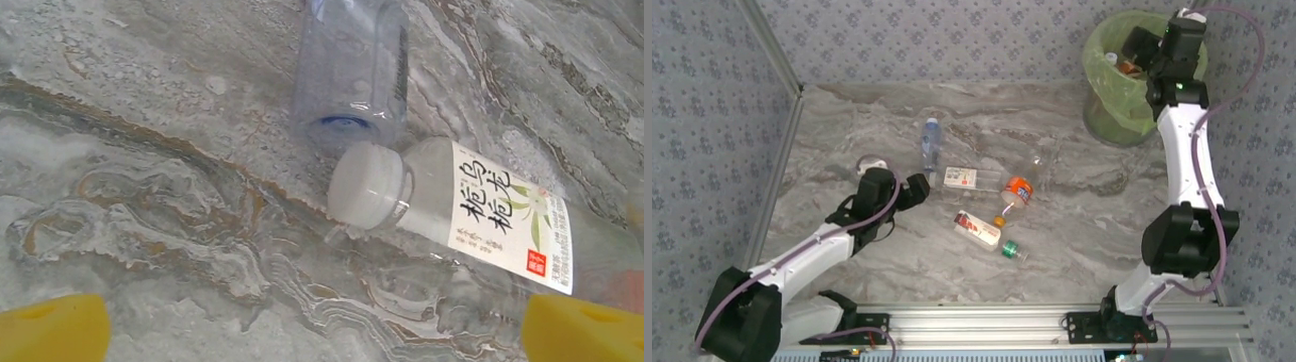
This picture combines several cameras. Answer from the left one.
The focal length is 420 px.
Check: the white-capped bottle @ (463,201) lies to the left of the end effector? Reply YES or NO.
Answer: NO
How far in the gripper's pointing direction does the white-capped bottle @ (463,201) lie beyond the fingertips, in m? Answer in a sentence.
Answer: Only counting the approach direction, the white-capped bottle @ (463,201) is forward of the fingertip plane by 0.098 m.
